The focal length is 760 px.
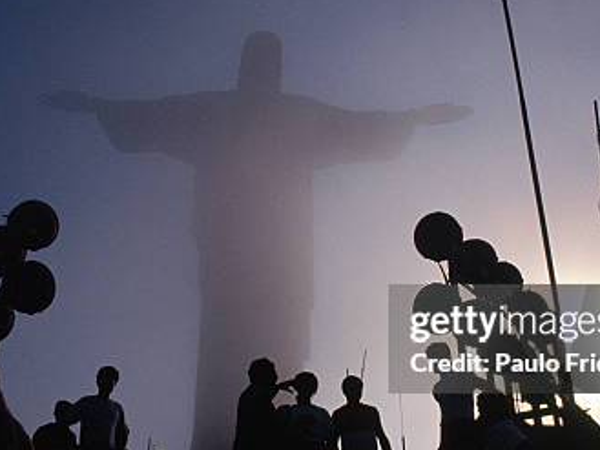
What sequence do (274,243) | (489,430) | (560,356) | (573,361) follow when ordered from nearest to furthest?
(489,430)
(560,356)
(573,361)
(274,243)

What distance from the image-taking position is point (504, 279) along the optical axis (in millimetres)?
7215

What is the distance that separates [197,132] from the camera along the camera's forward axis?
1580 centimetres

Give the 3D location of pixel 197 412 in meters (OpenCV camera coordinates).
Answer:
(-1.79, 3.27, 13.33)

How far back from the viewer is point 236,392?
13.4 metres

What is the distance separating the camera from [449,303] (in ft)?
22.9

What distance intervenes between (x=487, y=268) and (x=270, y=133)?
922 cm

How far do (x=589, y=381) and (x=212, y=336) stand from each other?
6.36 m

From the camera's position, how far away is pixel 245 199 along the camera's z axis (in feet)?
47.7

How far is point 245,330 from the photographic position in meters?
13.7

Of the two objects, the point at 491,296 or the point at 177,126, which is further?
the point at 177,126

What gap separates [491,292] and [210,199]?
8.43m

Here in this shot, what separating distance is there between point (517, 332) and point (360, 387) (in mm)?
1592

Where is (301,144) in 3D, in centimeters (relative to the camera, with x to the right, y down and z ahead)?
(3, -169, 1596)

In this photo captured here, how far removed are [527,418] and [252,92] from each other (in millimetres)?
11713

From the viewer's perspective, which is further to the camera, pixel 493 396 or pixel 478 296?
pixel 478 296

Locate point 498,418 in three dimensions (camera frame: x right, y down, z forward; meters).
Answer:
(1.39, 1.35, 5.39)

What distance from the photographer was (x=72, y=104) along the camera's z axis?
15575 mm

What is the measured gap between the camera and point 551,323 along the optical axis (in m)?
6.73

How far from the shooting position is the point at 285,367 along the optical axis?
13525 mm

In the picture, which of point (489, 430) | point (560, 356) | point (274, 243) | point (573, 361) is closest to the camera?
point (489, 430)

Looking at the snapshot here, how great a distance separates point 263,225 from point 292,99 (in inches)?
143

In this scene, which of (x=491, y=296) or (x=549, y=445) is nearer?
(x=549, y=445)
